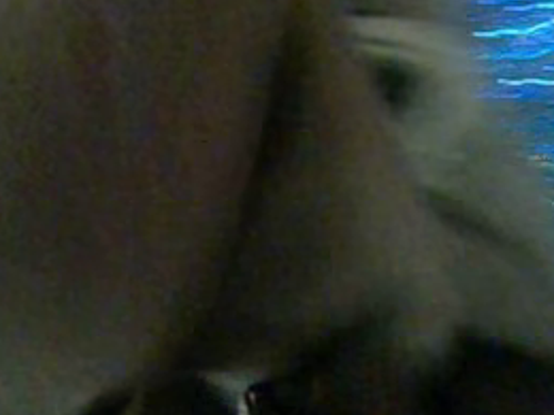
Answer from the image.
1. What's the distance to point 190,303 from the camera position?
11 centimeters
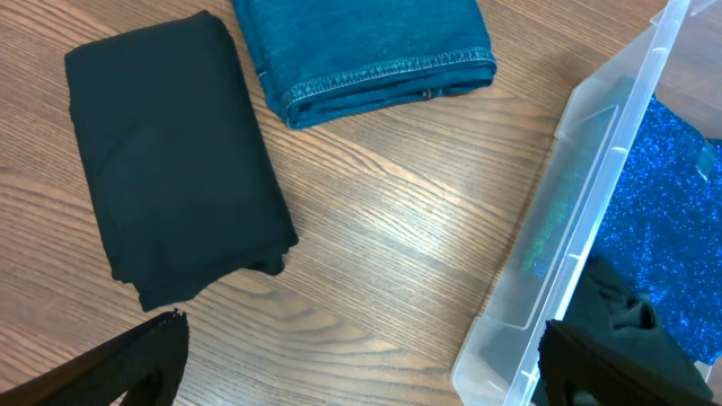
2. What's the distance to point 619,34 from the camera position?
40 centimeters
